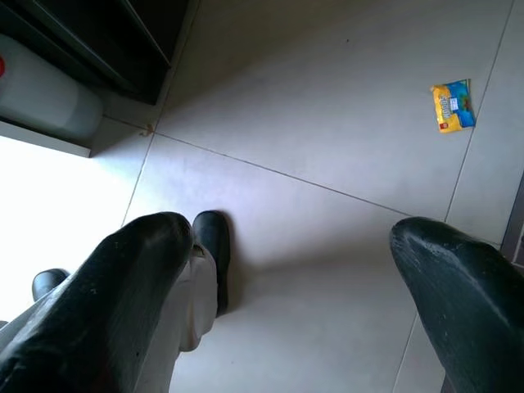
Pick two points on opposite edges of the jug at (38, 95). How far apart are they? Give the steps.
Physical span ≈ 10.0 cm
Edges: (20, 124), (57, 68)
Apparent span = sqrt((57 - 20)^2 + (124 - 68)^2) = 67 px
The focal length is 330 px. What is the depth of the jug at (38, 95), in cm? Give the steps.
Distance = focal length * physical span / apparent span = 330 * 10.0 / 67 = 49.3 cm
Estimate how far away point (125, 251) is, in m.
0.068
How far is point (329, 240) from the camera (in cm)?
62.1
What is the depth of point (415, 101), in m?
0.624
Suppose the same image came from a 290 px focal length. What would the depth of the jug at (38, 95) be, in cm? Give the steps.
Distance = focal length * physical span / apparent span = 290 * 10.0 / 67 = 43.3 cm
